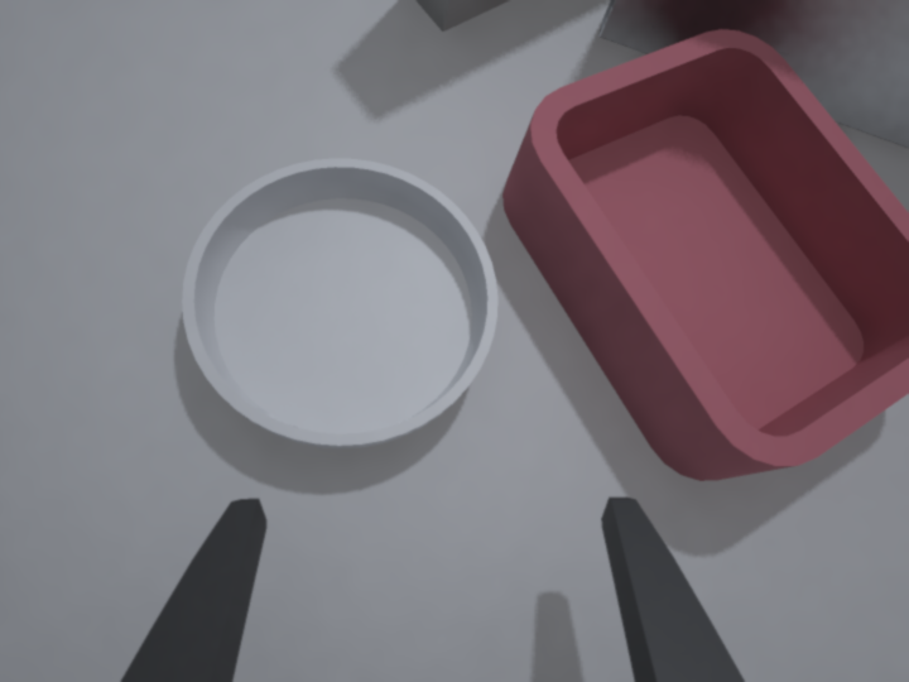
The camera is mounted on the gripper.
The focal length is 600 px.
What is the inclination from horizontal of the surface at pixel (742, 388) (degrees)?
0 deg

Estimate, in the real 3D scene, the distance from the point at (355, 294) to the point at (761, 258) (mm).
133 millimeters

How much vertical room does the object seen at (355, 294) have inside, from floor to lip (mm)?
13 millimeters

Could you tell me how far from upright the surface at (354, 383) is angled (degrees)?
90 deg

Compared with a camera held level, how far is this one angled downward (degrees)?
69 deg

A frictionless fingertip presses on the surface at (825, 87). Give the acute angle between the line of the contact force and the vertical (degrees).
80 deg

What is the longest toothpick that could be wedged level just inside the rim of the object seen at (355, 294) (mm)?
75 millimeters

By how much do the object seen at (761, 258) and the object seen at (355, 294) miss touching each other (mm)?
19 millimeters

